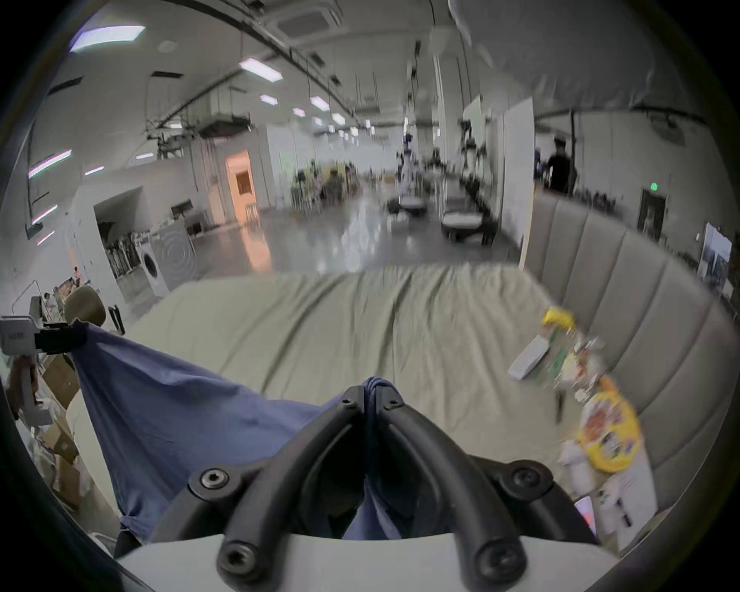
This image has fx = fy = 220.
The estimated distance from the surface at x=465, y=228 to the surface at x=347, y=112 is 642 centimeters.
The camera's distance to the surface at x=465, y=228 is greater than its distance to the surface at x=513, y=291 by 162 centimeters.
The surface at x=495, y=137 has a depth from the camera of 244 centimeters.
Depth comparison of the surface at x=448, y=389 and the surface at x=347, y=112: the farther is the surface at x=347, y=112.
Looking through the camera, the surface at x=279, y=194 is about 619 centimeters away.
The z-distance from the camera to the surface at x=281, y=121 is 541 centimeters.
